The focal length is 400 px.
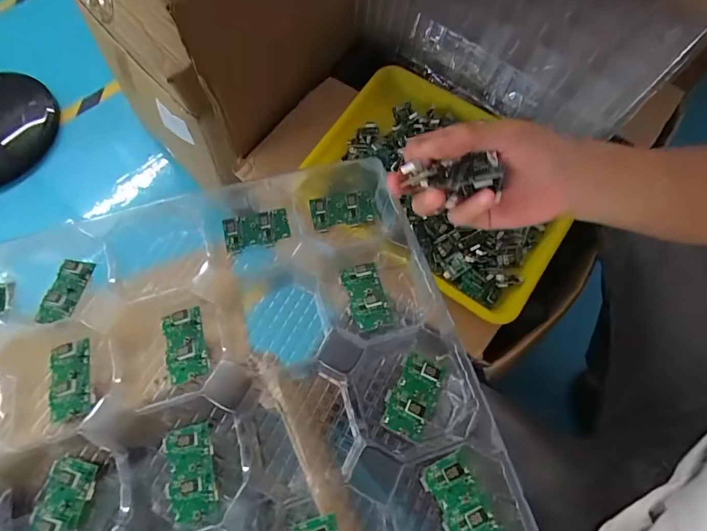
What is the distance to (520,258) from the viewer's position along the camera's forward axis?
0.512m

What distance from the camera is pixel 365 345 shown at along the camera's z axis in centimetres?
31.5

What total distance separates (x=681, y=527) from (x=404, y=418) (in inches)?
8.97

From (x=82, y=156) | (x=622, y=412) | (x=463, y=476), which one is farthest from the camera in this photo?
(x=82, y=156)

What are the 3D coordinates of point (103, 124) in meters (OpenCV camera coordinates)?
(-0.627, -0.352, 0.994)

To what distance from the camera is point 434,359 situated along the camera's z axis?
1.016 ft

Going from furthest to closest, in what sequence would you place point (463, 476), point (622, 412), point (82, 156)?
point (82, 156) > point (622, 412) > point (463, 476)

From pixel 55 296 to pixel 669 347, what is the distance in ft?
1.907

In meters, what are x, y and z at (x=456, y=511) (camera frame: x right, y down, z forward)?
(0.067, 0.161, 0.268)

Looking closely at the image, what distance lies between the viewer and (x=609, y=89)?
51.9cm

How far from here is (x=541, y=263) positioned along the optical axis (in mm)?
494

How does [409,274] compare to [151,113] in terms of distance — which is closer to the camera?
[409,274]

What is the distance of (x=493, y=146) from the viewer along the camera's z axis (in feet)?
0.893

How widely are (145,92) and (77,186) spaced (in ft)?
2.022

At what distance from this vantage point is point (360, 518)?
27.4cm

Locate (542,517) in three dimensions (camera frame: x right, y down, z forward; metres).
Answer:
(0.173, 0.231, 0.377)

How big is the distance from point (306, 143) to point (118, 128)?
0.651 m

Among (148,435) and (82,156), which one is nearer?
(148,435)

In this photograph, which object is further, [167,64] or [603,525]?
[167,64]

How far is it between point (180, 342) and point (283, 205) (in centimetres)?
14.3

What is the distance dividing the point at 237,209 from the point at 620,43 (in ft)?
2.005

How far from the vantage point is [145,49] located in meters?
0.539

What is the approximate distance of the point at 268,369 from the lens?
0.308 meters
